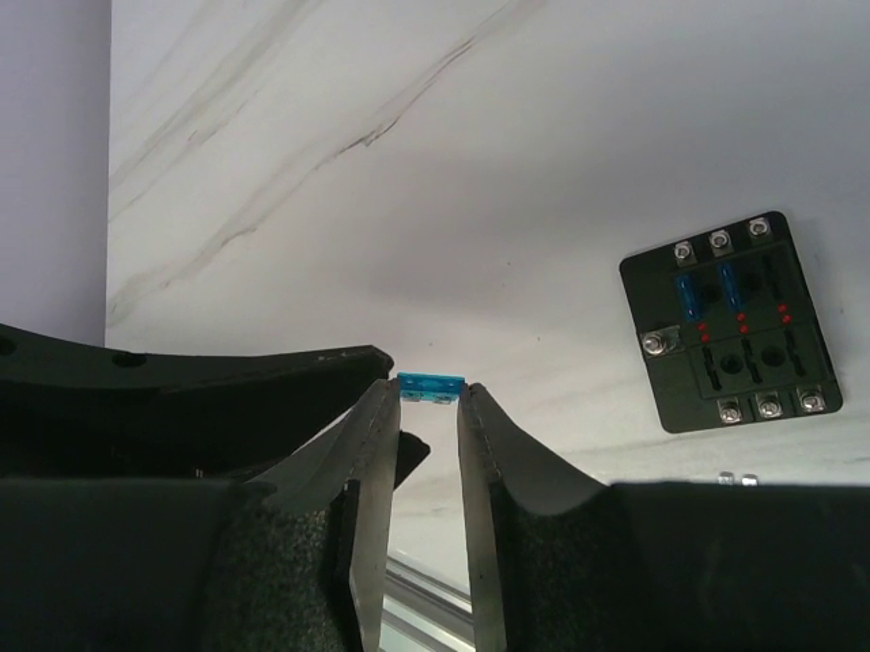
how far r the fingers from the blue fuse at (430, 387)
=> I'd put it at 0.4 cm.
